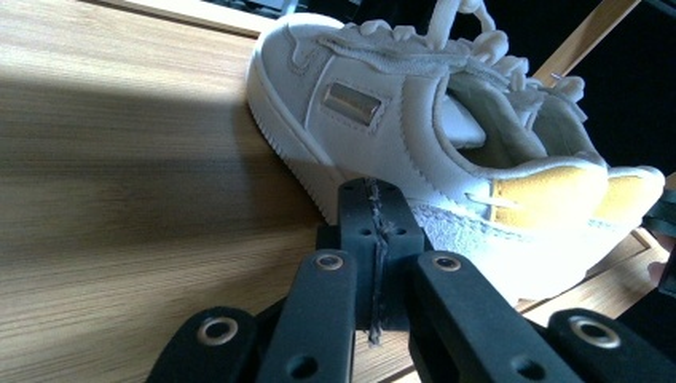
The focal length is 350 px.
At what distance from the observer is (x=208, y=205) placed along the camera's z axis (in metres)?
0.12

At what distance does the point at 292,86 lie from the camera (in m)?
0.14

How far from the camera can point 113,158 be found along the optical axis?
4.37 inches

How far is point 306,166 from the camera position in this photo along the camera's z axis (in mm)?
124

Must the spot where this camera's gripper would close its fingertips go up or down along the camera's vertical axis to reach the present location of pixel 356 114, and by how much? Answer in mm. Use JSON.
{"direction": "up", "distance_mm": 34}

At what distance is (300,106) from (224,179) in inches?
1.55

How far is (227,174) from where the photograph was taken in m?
0.13

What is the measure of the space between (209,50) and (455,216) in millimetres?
146

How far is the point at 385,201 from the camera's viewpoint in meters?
0.09

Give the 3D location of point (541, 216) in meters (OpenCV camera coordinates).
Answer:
(0.070, 0.008, 0.119)

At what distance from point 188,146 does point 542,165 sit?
123mm

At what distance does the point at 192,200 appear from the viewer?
11.4 cm

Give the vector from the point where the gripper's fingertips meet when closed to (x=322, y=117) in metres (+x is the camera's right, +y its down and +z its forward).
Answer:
(-0.015, -0.034, 0.012)

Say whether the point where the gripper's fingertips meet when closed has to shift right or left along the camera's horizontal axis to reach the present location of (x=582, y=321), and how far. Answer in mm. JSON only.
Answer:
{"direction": "right", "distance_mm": 31}

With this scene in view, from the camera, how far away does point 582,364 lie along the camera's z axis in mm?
50

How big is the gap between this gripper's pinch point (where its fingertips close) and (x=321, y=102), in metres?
0.04

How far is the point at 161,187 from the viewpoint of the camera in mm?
112

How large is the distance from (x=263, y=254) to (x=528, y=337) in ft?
0.27

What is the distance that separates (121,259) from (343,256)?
63mm

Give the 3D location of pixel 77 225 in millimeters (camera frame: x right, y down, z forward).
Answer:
(-71, 9, 93)

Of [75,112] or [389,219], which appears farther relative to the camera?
[75,112]

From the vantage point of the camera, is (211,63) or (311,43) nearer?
(311,43)

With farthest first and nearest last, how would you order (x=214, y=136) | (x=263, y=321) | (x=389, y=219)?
1. (x=214, y=136)
2. (x=389, y=219)
3. (x=263, y=321)

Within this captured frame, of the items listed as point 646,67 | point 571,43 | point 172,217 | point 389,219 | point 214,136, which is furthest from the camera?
point 646,67

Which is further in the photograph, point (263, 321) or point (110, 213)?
point (110, 213)

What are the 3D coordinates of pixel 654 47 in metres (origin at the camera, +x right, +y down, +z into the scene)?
(0.761, -0.348, 0.828)
